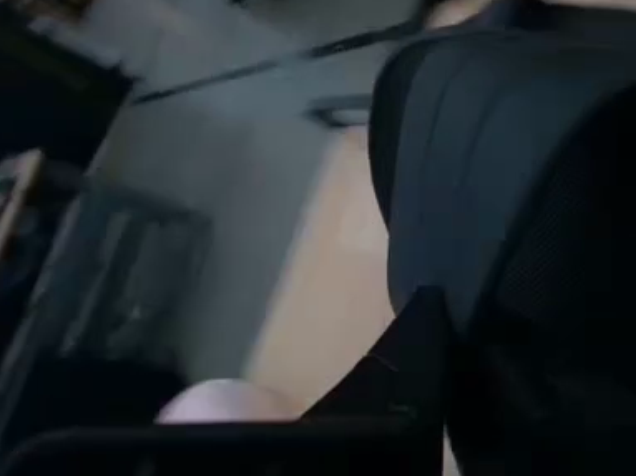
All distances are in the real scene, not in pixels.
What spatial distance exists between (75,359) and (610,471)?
95.38 inches

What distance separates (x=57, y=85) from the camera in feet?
14.219

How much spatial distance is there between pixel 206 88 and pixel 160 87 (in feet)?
2.954

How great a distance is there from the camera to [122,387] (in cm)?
228.2

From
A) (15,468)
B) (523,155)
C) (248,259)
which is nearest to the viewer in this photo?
(15,468)

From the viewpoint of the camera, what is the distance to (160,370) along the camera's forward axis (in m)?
2.388

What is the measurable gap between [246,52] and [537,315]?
10.953ft

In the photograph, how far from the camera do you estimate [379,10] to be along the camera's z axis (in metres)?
2.294

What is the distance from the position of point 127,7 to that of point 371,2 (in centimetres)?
410.6

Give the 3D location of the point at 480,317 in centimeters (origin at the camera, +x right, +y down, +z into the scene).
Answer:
(2.7, 1.3, 8.6)

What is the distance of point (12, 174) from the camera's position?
246.1 centimetres

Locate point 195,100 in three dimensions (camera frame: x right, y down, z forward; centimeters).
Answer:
(-77.6, -89.1, 360.1)

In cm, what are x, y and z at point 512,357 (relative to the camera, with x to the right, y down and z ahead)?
(2.7, 1.7, 7.2)

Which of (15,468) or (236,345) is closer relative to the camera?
(15,468)

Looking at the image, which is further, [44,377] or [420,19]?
[44,377]

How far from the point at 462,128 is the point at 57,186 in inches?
103.93

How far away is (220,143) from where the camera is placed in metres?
3.083

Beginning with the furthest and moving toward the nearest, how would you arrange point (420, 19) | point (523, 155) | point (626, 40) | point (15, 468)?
point (420, 19) > point (626, 40) > point (523, 155) > point (15, 468)

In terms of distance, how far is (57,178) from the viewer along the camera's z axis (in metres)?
2.472

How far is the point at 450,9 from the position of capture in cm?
58.8

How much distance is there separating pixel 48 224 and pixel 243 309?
1.074 meters

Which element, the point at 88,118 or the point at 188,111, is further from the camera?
the point at 88,118

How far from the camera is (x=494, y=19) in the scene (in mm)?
438
